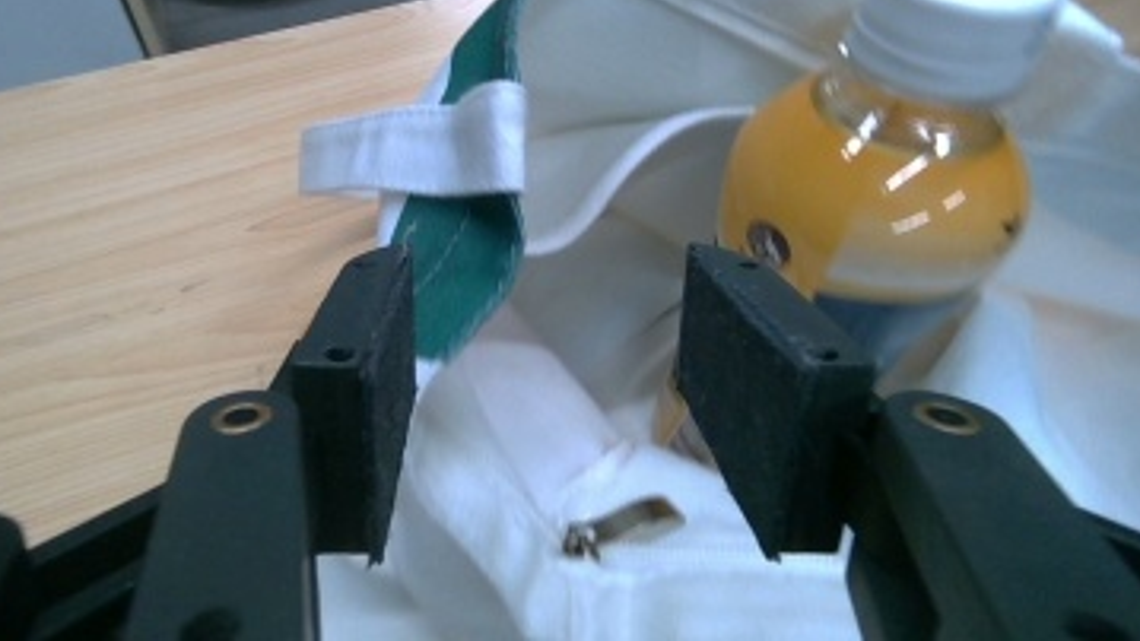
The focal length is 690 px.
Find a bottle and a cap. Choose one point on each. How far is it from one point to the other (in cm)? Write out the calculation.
Bottle: pixel (874, 176), depth ≈ 13.1 cm
Cap: pixel (954, 14), depth ≈ 11.3 cm
Gap in the image plane ≈ 2.5 cm
Depth gap = 13.1 - 11.3 = 1.8 cm
Distance = sqrt(gap in the image plane^2 + depth gap^2) = sqrt(2.5^2 + 1.8^2) = 3.1 cm
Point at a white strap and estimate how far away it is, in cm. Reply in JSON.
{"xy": [436, 150], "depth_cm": 17.1}
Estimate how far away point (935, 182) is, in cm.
12.9
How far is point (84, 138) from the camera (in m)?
0.374
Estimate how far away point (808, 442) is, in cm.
7.2
